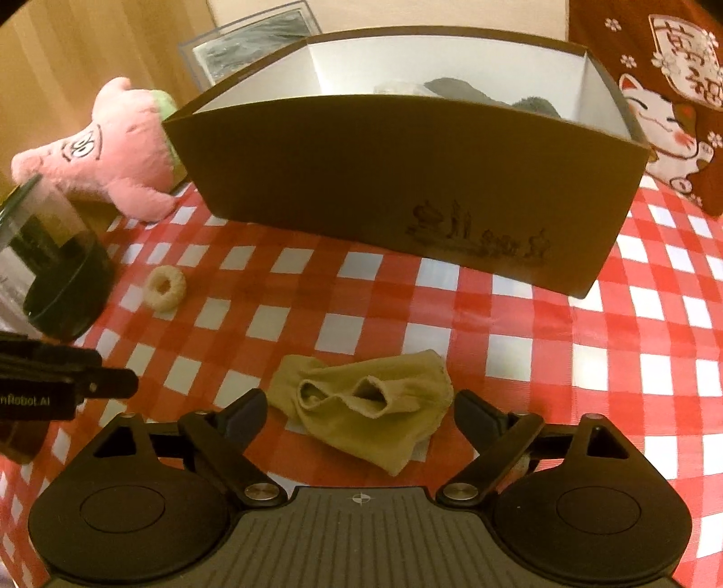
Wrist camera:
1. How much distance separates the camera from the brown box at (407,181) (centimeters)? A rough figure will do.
18
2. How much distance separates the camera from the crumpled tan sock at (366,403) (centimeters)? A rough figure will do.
16
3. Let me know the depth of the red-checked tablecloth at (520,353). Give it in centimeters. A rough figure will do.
18
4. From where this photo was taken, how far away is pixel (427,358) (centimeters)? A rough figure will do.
17
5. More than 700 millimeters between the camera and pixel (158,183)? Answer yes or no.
No
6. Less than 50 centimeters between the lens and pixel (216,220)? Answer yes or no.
Yes
